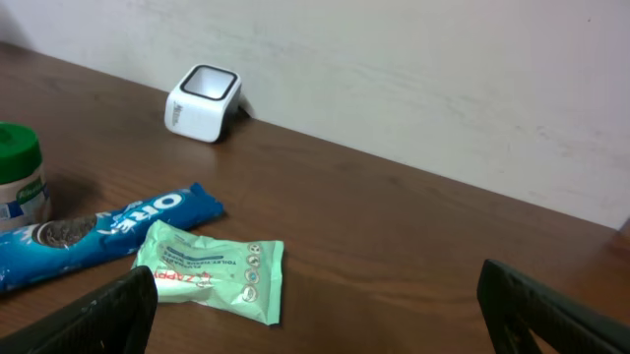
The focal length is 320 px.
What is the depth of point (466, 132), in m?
0.570
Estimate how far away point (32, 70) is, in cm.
56.5
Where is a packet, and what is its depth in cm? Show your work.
Pixel: (220, 273)
Opposite edges: (136, 260), (281, 284)
Apparent size = sqrt((281 - 136)^2 + (284 - 260)^2) = 147 px
Physical size ≈ 12.0 cm
Depth = focal length * physical size / apparent size = 320 * 12.0 / 147 = 26.1 cm
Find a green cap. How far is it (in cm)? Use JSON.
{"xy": [21, 153], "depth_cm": 24.5}
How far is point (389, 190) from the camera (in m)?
0.516
